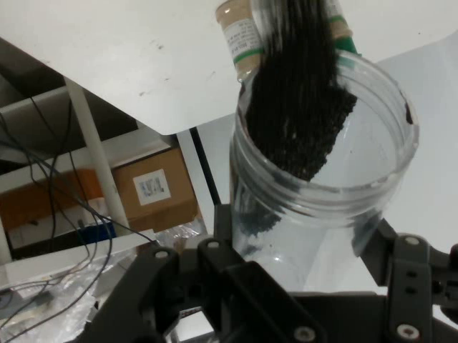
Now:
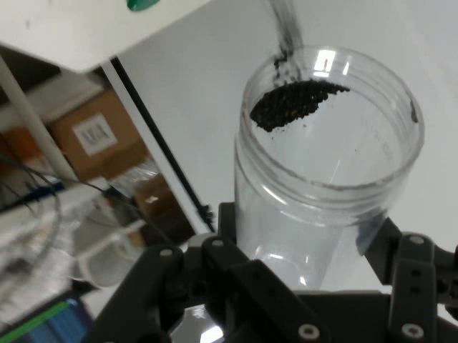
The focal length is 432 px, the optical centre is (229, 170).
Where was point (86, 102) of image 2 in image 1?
[152, 156]
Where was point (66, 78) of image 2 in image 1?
[141, 132]
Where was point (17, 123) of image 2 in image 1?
[87, 164]
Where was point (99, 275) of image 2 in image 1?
hidden
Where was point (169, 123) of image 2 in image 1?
[226, 191]
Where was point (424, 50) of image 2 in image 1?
out of view
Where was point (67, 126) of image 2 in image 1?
[129, 175]
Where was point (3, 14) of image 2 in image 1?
[128, 82]
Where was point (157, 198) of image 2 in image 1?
hidden
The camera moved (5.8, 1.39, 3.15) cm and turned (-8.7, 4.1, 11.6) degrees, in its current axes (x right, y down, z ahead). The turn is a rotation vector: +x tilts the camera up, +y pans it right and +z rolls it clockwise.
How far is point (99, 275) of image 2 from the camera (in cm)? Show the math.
Same point in image 1: hidden, so can't triangulate
Estimated depth ~ 234.7 cm
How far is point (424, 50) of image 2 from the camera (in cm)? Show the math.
Same point in image 1: out of view, so can't triangulate
Estimated depth ~ 101.4 cm
